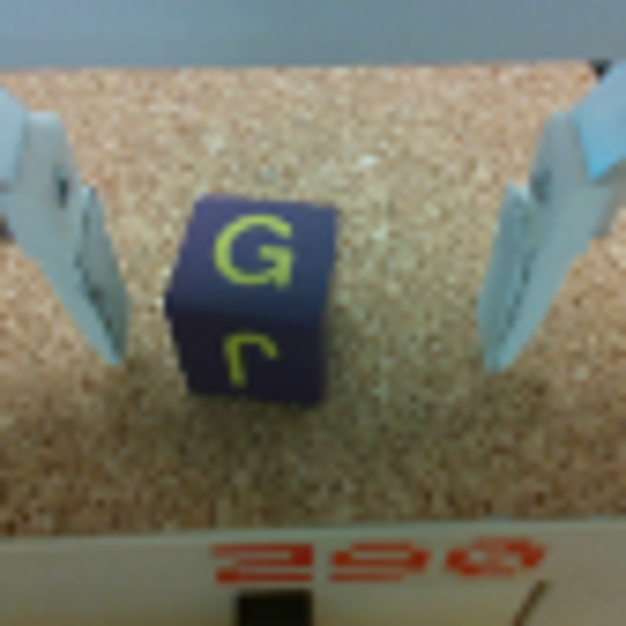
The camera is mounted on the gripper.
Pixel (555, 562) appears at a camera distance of 198 millimeters.
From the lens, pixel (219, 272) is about 169 millimeters away.
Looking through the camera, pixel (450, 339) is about 206 millimeters away.
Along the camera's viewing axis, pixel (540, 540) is 185 millimeters out.
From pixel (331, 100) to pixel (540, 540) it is 157 millimeters.
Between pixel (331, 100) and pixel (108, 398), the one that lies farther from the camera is pixel (331, 100).
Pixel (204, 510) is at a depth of 179 millimeters.
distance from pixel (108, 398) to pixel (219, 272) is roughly 51 millimeters
